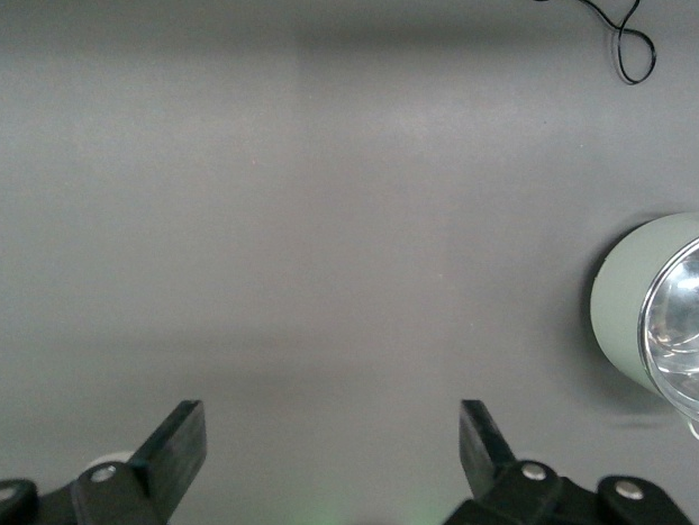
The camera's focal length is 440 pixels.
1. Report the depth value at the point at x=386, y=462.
Around 66.8 cm.
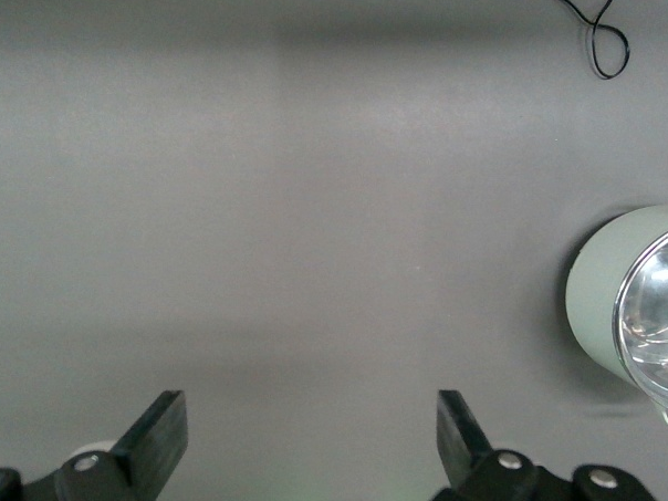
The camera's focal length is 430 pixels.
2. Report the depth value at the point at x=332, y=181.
Around 60.9 cm.
